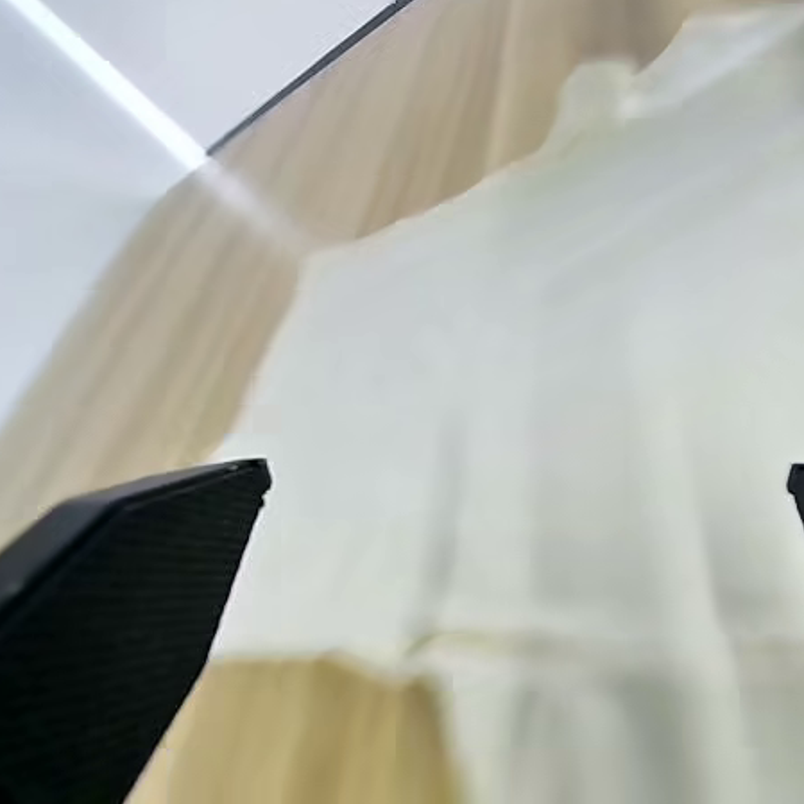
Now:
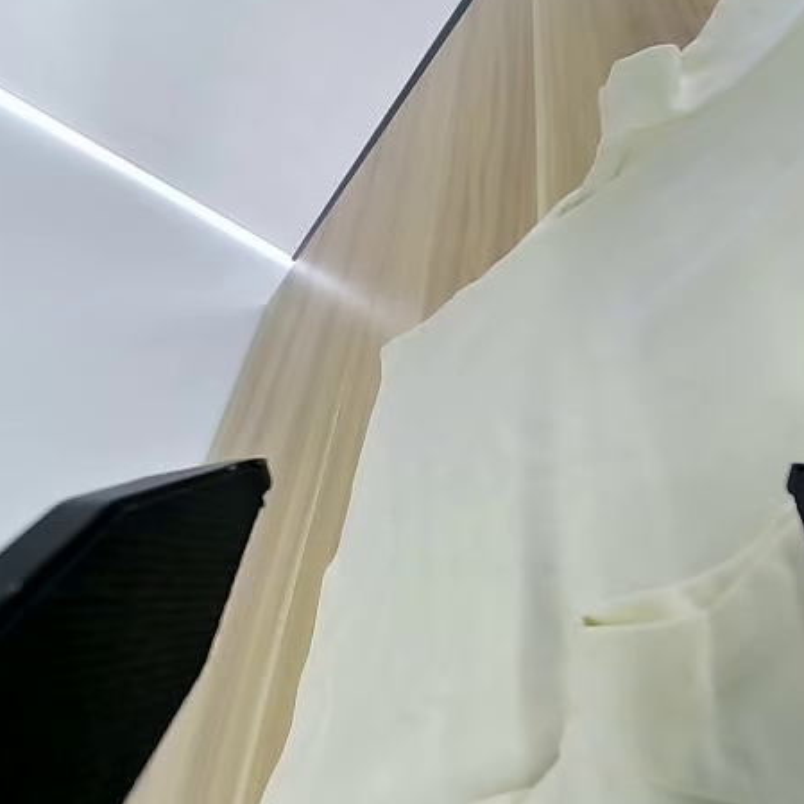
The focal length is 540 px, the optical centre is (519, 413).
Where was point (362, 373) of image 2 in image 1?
[276, 280]
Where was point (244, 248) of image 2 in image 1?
[148, 132]
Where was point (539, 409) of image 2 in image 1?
[462, 328]
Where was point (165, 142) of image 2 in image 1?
out of view
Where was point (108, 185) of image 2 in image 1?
[10, 21]
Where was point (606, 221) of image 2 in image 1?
[548, 190]
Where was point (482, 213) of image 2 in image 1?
[433, 161]
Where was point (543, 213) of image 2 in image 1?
[492, 173]
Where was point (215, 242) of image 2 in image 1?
[117, 116]
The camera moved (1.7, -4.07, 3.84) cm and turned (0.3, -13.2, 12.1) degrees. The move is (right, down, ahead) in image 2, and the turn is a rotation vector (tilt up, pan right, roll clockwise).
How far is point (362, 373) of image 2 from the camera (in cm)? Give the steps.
In image 1: (276, 280)
Lens distortion: small
Without the rotation = (276, 280) rotated by (-0.3, 13.2, -12.1) degrees = (393, 330)
Disparity in y = 330 - 373 = -43 px
Pixels from centre = 330 - 413 = -83 px
Depth = (focal length * move down - pixels from centre * move ahead) / disparity = (540 * (-4.07) - (-83) * 3.84) / (-43) = (-2197.8 - (-318.72)) / (-43) = -1879.08 / (-43) = 43.7 cm
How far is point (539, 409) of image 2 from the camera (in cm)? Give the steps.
In image 1: (462, 328)
Lens distortion: small
Without the rotation = (462, 328) rotated by (-0.3, 13.2, -12.1) degrees = (570, 332)
Disparity in y = 332 - 409 = -77 px
Pixels from centre = 332 - 413 = -81 px
Depth = (focal length * move down - pixels from centre * move ahead) / disparity = (540 * (-4.07) - (-81) * 3.84) / (-77) = (-2197.8 - (-311.04)) / (-77) = -1886.76 / (-77) = 24.5 cm
